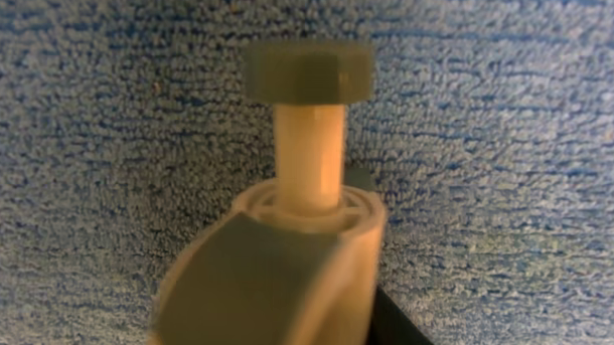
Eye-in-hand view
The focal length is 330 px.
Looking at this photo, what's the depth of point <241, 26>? 6.8 centimetres
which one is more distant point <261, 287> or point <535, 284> Point <535, 284>
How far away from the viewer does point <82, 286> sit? 9.7 centimetres
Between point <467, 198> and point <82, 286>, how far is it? 11.4 centimetres
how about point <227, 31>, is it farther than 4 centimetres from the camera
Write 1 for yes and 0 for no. 1
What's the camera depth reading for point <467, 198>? 8.3 centimetres
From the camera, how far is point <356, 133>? 7.7 centimetres
